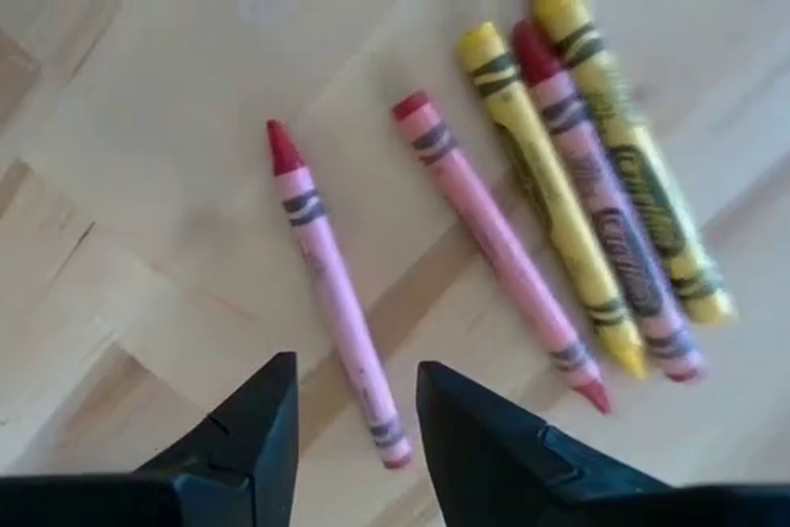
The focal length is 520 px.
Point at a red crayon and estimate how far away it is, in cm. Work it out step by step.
Location: (334, 314)
Edge pixels: (271, 121), (400, 466)
Span in pixels = sqrt((400 - 271)**2 + (466 - 121)**2) = 368 px
Actual span ~ 9.5 cm
Distance from the camera = focal length * actual span / span in pixels = 520 * 9.5 / 368 = 13.4 cm
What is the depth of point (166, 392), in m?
0.140
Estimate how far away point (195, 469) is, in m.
0.061
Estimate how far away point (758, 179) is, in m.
0.118
